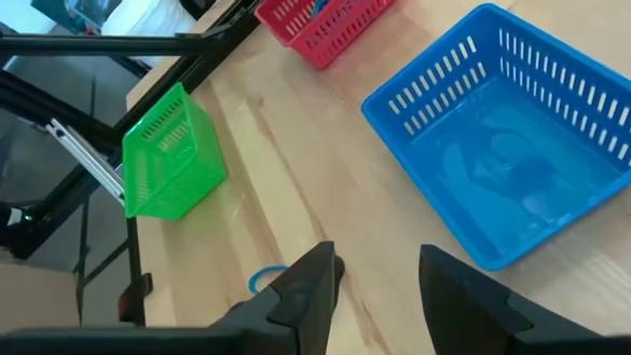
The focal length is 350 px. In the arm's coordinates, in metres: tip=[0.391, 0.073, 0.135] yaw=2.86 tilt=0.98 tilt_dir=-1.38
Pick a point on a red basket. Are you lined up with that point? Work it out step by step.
Red basket: pixel (319, 37)
Where the gripper would land if lowered straight down: (491, 315)
Offset right in the image ≈ -0.108 m
Offset up in the image ≈ 0.274 m
Image right, in the arm's axes = (cos(yaw), sin(yaw)) = (cos(2.86), sin(2.86)) = (-0.961, 0.278)
Image up, in the arm's axes = (-sin(yaw), cos(yaw)) = (-0.278, -0.961)
Move = offset right · image right + offset up · image up = -0.108 · (-0.961, 0.278) + 0.274 · (-0.278, -0.961) = (0.028, -0.293) m
New position = tip + move = (0.391, 0.073) + (0.028, -0.293) = (0.419, -0.220) m
Length of the move = √(0.028² + (-0.293)²) = 0.294 m
Lined up (within 0.02 m)? 0.294 ≥ 0.02, so no
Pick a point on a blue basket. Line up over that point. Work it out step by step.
Blue basket: pixel (521, 131)
Where the gripper would land if lowered straight down: (491, 315)
Offset right in the image ≈ 0.043 m
Offset up in the image ≈ 0.123 m
Image right, in the arm's axes = (cos(yaw), sin(yaw)) = (cos(2.86), sin(2.86)) = (-0.961, 0.278)
Image up, in the arm's axes = (-sin(yaw), cos(yaw)) = (-0.278, -0.961)
Move = offset right · image right + offset up · image up = 0.043 · (-0.961, 0.278) + 0.123 · (-0.278, -0.961) = (-0.076, -0.106) m
New position = tip + move = (0.391, 0.073) + (-0.076, -0.106) = (0.315, -0.033) m
Length of the move = √((-0.076)² + (-0.106)²) = 0.130 m
Lined up to begin with (within 0.02 m)? 0.130 ≥ 0.02, so no
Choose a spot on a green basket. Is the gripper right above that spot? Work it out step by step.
Green basket: pixel (180, 168)
Where the gripper would land if lowered straight down: (491, 315)
Offset right in the image ≈ -0.265 m
Offset up in the image ≈ 0.157 m
Image right, in the arm's axes = (cos(yaw), sin(yaw)) = (cos(2.86), sin(2.86)) = (-0.961, 0.278)
Image up, in the arm's axes = (-sin(yaw), cos(yaw)) = (-0.278, -0.961)
Move = offset right · image right + offset up · image up = -0.265 · (-0.961, 0.278) + 0.157 · (-0.278, -0.961) = (0.211, -0.225) m
New position = tip + move = (0.391, 0.073) + (0.211, -0.225) = (0.602, -0.152) m
Length of the move = √(0.211² + (-0.225)²) = 0.308 m
Lined up (within 0.02 m)? 0.308 ≥ 0.02, so no
